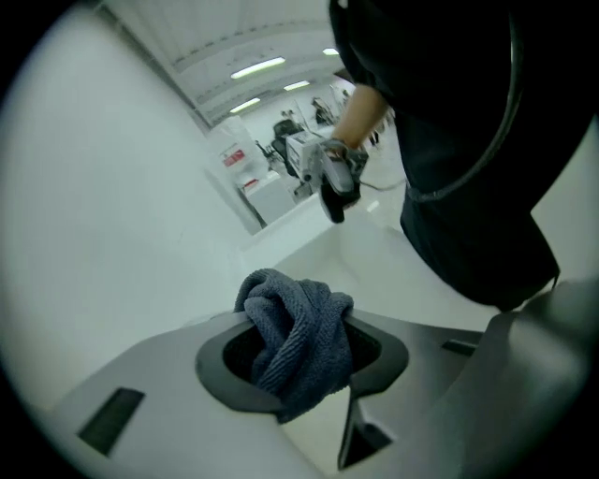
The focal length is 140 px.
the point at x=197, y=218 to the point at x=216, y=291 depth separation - 133 mm.
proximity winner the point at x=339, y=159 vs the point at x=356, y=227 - The point at x=339, y=159.
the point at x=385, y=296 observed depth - 297 mm.
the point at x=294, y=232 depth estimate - 567 mm.
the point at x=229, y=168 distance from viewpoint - 825 mm.
